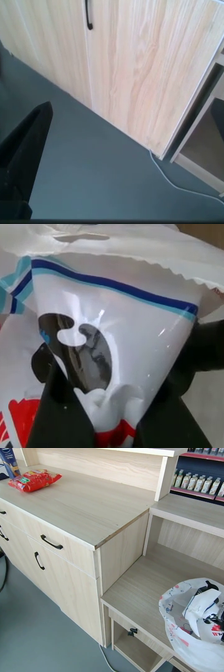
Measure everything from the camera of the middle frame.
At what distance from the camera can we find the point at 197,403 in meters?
0.269

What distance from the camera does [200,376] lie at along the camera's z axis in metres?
0.273

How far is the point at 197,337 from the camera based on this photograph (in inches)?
7.36

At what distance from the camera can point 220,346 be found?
178mm

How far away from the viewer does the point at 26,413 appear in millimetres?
105

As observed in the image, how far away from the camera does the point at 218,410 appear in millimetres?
258

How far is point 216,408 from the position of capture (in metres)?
0.259
